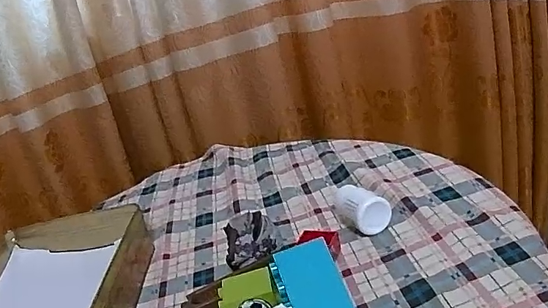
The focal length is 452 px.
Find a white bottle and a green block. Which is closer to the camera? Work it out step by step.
White bottle: at (364, 207), depth: about 38.8 cm
Green block: at (251, 294), depth: about 31.8 cm
Compare the depths: 31.8 < 38.8
Closer: green block
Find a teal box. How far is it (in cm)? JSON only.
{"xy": [314, 286], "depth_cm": 29.6}
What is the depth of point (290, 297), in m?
0.29
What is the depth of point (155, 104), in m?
0.72
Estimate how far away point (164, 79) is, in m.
0.69
